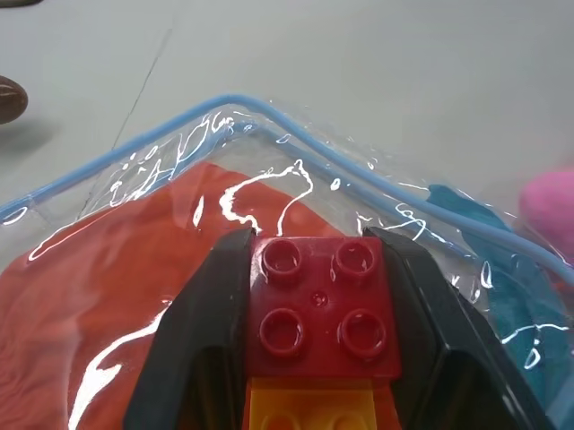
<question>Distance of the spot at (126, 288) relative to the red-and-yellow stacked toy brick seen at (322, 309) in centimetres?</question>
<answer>roughly 12.1 centimetres</answer>
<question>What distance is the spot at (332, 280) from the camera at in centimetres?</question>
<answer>roughly 7.4 centimetres</answer>
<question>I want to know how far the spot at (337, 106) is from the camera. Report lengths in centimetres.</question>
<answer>roughly 20.3 centimetres</answer>
